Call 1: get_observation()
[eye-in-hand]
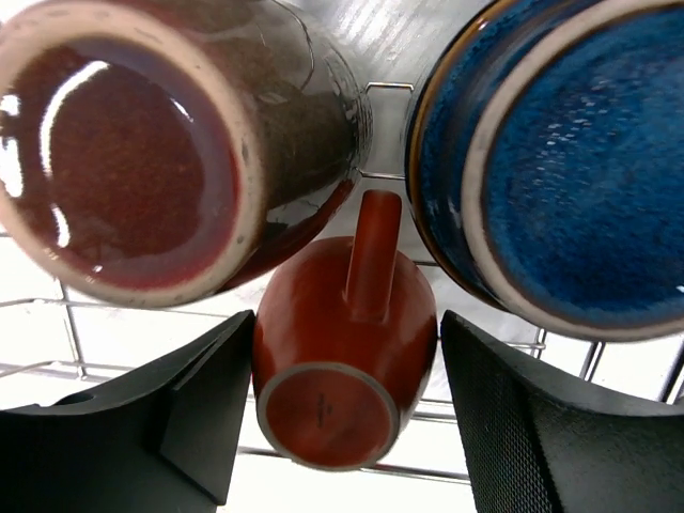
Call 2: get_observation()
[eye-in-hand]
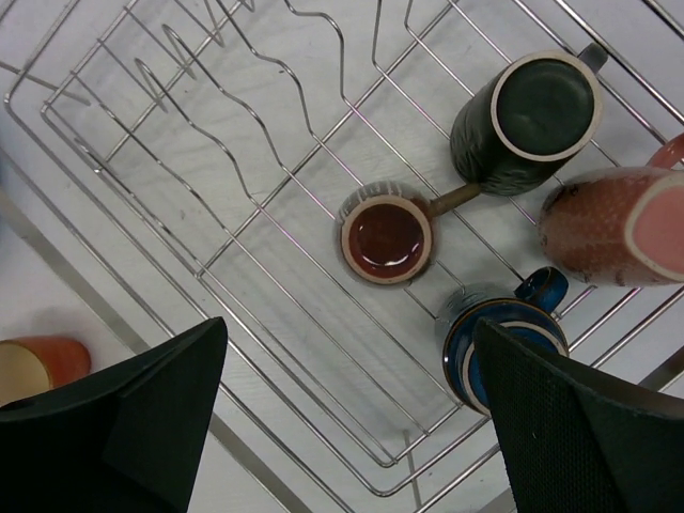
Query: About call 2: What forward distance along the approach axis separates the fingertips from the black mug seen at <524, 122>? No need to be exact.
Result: approx. 9 cm
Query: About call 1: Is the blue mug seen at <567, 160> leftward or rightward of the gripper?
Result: right
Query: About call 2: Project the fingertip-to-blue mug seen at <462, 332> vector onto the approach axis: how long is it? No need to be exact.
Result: approx. 3 cm
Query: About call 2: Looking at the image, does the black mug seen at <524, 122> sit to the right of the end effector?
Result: yes
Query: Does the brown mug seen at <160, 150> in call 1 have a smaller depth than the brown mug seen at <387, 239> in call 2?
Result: yes
